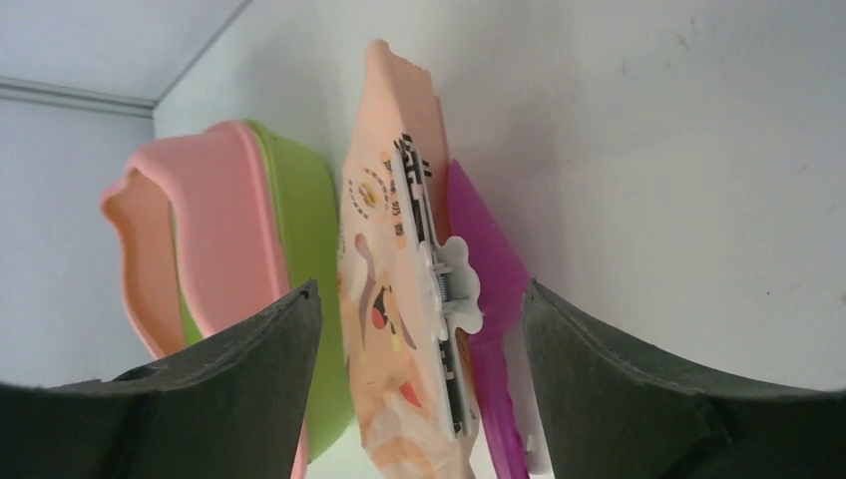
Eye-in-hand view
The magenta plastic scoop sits 132 mm from the gripper's fingertips.
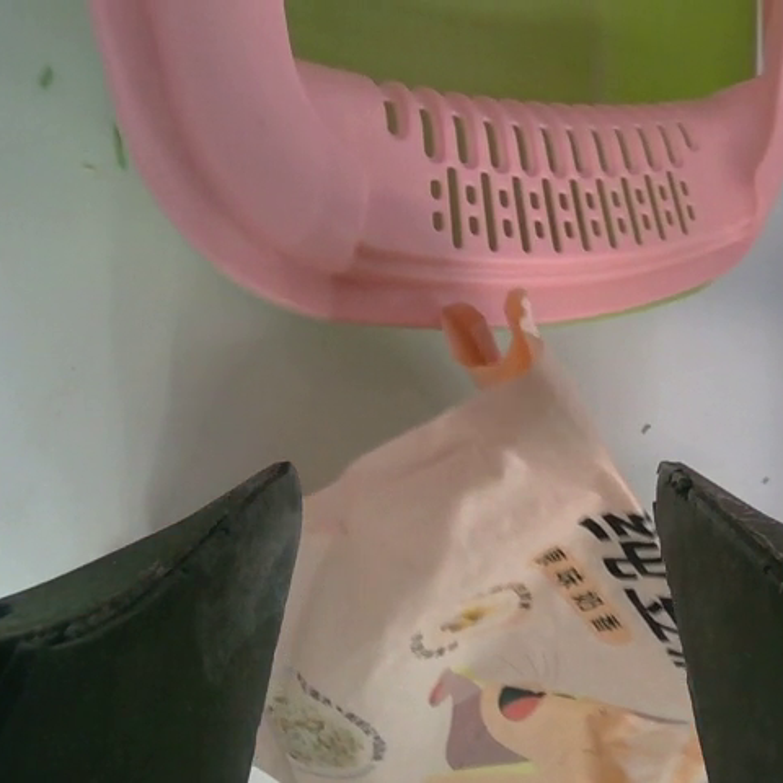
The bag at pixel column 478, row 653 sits 102 mm from the gripper's fingertips.
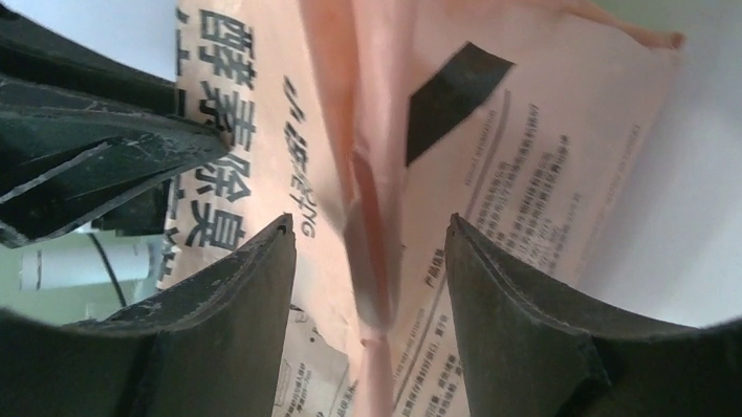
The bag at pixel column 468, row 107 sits 55 mm from the gripper's fingertips.
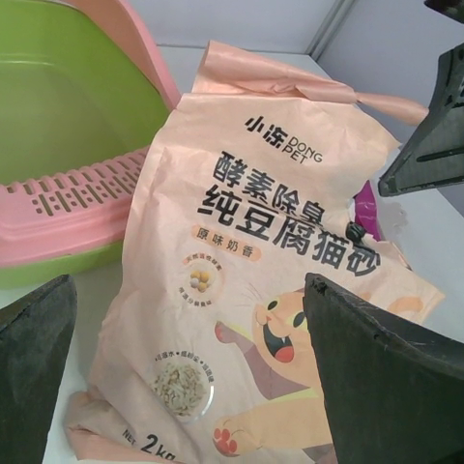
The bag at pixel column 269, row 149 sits 181 mm from the gripper's fingertips.
